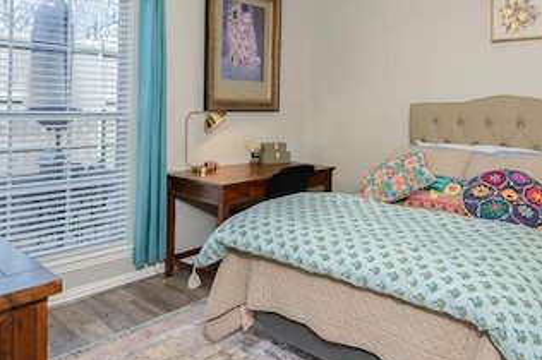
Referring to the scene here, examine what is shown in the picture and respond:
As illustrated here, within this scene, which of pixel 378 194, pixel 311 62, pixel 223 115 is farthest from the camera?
pixel 311 62

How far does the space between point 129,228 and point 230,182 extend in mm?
844

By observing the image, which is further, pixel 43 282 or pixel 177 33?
pixel 177 33

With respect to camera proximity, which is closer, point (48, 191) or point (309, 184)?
point (48, 191)

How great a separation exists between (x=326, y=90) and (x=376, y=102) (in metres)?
0.58

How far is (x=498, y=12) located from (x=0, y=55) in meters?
3.28

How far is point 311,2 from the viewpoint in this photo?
4510 millimetres

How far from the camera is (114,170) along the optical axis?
3.47m

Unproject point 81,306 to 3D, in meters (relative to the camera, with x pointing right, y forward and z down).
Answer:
(-1.15, 3.24, 0.75)

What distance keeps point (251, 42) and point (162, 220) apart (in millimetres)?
1659

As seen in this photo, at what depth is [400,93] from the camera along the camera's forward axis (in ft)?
12.8

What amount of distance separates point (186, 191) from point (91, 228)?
0.65 metres

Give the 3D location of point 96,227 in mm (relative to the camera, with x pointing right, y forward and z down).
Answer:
(-1153, 3449, 291)

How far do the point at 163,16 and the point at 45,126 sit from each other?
106 cm

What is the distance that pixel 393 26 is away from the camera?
12.7 feet

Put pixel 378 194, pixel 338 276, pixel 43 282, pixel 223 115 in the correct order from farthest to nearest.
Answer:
1. pixel 223 115
2. pixel 378 194
3. pixel 338 276
4. pixel 43 282

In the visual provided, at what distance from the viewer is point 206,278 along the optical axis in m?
3.65

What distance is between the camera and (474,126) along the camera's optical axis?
3.38m

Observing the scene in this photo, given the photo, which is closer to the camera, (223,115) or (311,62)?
(223,115)

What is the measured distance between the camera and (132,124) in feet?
11.4

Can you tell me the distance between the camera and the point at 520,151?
2.97 meters

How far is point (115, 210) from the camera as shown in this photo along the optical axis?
3.53 metres

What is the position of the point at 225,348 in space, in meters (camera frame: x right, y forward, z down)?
(-0.21, 2.62, 0.85)
